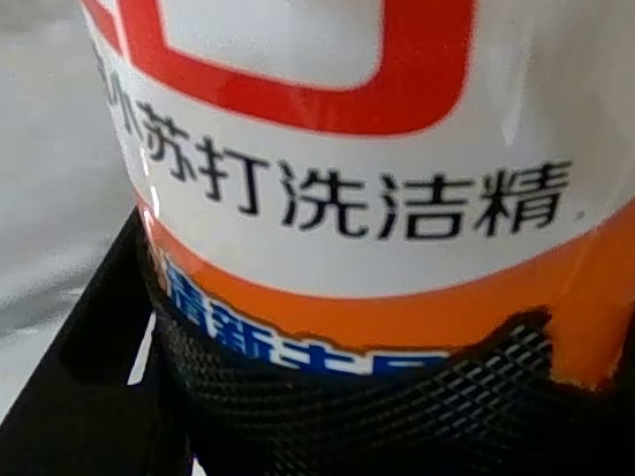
Depth to the spot at pixel (9,231), please. No need to be exact. Tell me briefly.
Looks like 19 inches.
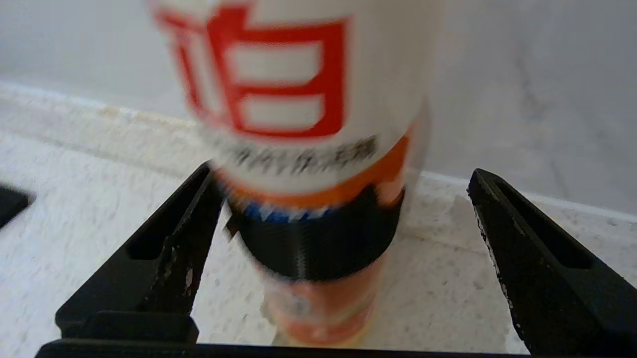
Depth to the spot at pixel (1,232), please. No need to be exact. Tell me briefly.
Looks like 9 inches.
